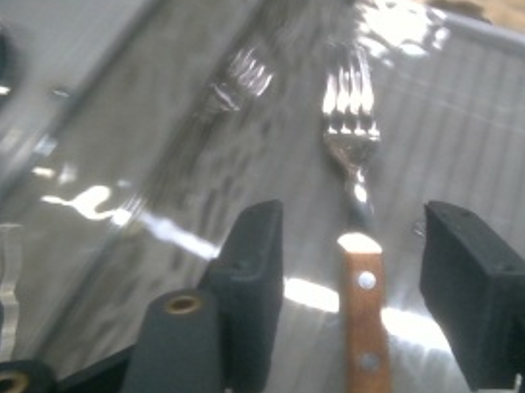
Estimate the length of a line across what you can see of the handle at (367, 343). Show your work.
Actual span ≈ 1.4 cm
Opposite edges: (348, 343), (386, 343)
Apparent span = 386 - 348 = 38 px
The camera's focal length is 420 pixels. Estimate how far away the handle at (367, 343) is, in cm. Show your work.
Distance = focal length · actual span / apparent span = 420 · 1.4 / 38 = 15.5 cm
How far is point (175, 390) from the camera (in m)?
0.050
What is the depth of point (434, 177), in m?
0.190
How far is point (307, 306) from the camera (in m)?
0.166
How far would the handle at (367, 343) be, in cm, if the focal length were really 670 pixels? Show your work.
Distance = focal length · actual span / apparent span = 670 · 1.4 / 38 = 24.7 cm
